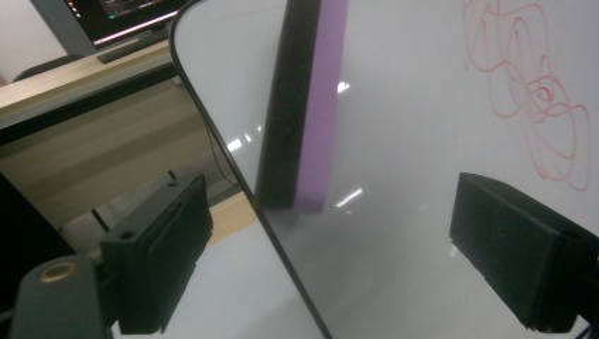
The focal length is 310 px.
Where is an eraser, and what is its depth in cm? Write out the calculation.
Position in the image: (304, 106)
Endpoints: (269, 100), (335, 108)
Apparent size = sqrt((335 - 269)^2 + (108 - 100)^2) = 66 px
Real size: about 2.8 cm
Distance = focal length * real size / apparent size = 310 * 2.8 / 66 = 13.2 cm
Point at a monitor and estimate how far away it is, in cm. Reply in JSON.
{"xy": [129, 16], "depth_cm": 141.1}
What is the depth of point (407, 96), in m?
0.199
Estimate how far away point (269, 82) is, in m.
0.182
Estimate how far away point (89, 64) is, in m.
1.257
